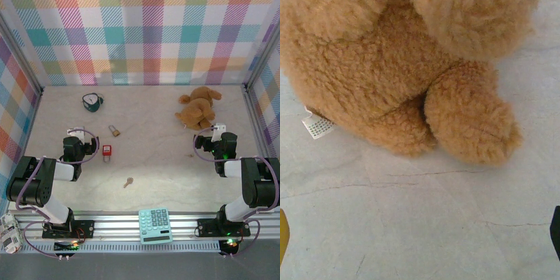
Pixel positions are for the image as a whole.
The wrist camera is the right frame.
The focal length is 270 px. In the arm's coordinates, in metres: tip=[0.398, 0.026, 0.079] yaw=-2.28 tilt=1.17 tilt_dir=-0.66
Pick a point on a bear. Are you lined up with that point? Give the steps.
Bear: pixel (398, 59)
Going straight down, the gripper lands at: (433, 266)
Offset right in the image ~ -0.010 m
Offset up in the image ~ 0.086 m
Image right, in the arm's axes = (cos(yaw), sin(yaw)) = (cos(-2.28), sin(-2.28)) = (-0.651, -0.759)
Image up, in the arm's axes = (-sin(yaw), cos(yaw)) = (0.759, -0.651)
Move = offset right * image right + offset up * image up = -0.010 * (-0.651, -0.759) + 0.086 * (0.759, -0.651) = (0.072, -0.048) m
Target = tip + move = (0.398, 0.026) + (0.072, -0.048) = (0.470, -0.022) m
Distance to move = sqrt(0.072**2 + (-0.048)**2) = 0.087 m
Lined up (within 0.02 m)? 0.087 >= 0.02, so no
